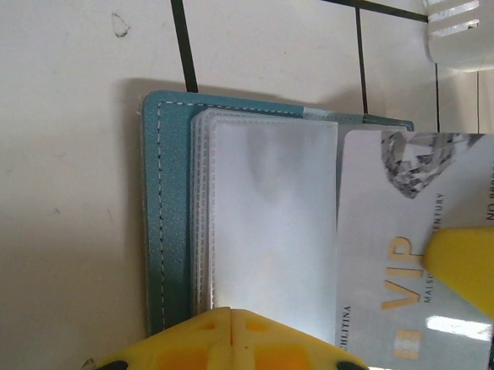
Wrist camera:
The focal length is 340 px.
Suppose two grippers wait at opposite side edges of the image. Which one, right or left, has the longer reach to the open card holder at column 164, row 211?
right

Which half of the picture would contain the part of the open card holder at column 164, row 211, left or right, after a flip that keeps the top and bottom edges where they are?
right

